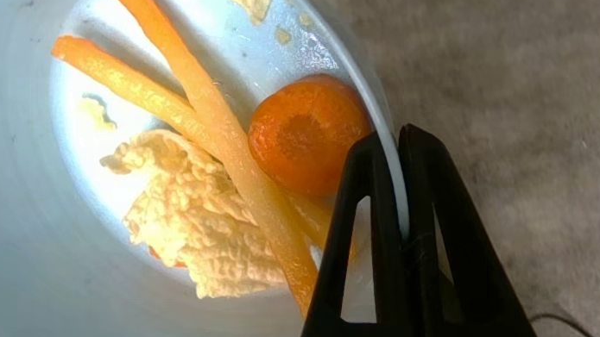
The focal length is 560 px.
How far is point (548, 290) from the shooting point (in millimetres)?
707

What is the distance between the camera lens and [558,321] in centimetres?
71.5

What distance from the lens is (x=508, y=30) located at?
2.053 ft

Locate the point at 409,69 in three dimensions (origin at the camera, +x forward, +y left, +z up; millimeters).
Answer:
(666, -134, 121)

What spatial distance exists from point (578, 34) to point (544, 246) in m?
0.268

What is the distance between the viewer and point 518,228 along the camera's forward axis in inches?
27.16

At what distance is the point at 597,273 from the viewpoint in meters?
0.681

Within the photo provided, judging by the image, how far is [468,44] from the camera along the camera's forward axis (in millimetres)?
641

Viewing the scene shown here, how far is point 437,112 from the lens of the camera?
0.672m

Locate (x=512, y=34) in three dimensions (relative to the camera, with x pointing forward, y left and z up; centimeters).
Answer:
(62.6, -24.7, 15.6)

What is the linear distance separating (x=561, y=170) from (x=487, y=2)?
223mm

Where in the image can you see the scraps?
[211,159]

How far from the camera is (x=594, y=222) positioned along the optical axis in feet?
2.172

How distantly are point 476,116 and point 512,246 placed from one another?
17.9cm

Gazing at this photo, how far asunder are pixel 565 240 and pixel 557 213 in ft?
0.126
